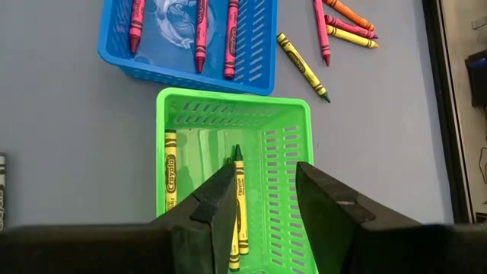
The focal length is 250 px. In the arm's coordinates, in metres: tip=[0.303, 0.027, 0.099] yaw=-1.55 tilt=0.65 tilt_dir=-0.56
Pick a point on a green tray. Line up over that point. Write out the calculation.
Green tray: at (285, 114)
Where the gripper would land: (204, 178)
Offset right in the image ≈ 0.055 m
Offset up in the image ≈ 0.051 m
Image right, in the arm's axes = (cos(yaw), sin(yaw)) = (cos(-1.55), sin(-1.55)) = (0.021, -1.000)
Image up, in the arm's axes = (-sin(yaw), cos(yaw)) = (1.000, 0.021)
Move = offset right · image right + offset up · image up = 0.055 · (0.021, -1.000) + 0.051 · (1.000, 0.021) = (0.052, -0.054) m
Target = tip + move = (0.303, 0.027) + (0.052, -0.054) = (0.355, -0.027) m
Distance to move = √(0.052² + (-0.054)²) = 0.075 m
Lined up before moving (within 0.02 m)? 0.075 ≥ 0.02, so no
